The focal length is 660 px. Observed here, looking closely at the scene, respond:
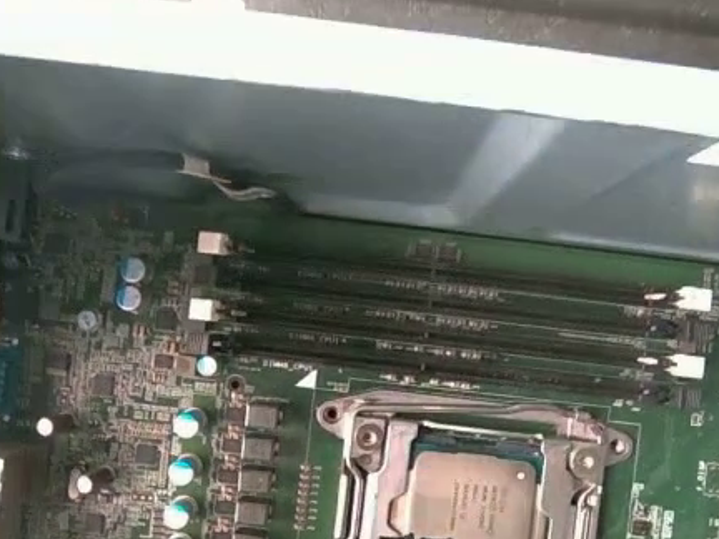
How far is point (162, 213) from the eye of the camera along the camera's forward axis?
22.2 cm

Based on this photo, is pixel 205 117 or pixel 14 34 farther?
pixel 205 117

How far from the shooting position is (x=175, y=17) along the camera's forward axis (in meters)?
0.069

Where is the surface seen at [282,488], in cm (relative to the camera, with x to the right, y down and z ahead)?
(-2.5, 7.2, 21.4)

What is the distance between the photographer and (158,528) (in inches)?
8.40

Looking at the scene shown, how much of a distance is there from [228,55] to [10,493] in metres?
0.178

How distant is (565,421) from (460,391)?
3.6 centimetres

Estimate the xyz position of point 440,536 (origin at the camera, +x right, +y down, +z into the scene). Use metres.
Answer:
(0.026, 0.085, 0.203)

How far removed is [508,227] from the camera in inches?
7.75

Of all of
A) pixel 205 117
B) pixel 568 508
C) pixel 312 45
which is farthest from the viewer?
pixel 568 508

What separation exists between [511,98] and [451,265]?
151 millimetres

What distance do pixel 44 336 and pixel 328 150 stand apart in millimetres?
129

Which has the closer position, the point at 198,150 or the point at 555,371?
the point at 198,150

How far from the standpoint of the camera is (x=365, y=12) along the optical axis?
0.225ft

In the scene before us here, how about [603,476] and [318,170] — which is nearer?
[318,170]

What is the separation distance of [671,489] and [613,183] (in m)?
0.128

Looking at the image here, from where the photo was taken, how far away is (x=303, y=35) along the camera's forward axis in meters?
0.069

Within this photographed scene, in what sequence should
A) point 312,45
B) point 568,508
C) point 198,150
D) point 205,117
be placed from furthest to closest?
point 568,508 > point 198,150 > point 205,117 > point 312,45

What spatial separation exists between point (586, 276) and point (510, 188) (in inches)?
2.96

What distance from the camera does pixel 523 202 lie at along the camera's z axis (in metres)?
0.166

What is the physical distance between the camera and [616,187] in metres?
0.140

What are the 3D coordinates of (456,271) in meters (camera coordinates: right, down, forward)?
(0.032, 0.001, 0.217)

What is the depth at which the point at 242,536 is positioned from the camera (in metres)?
0.206
